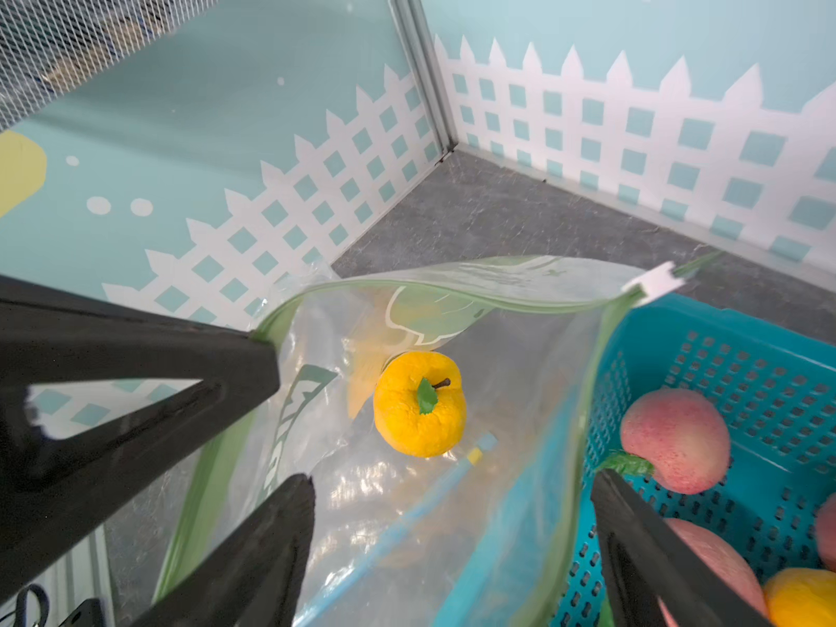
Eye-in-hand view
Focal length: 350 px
### Which side of the red peach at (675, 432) is its far side from the gripper, left or right, as the camera sees it?
right

### Measuring sideways from the red peach, which edge of the frame, right or left, could a ruler reach in the shortest distance?
right

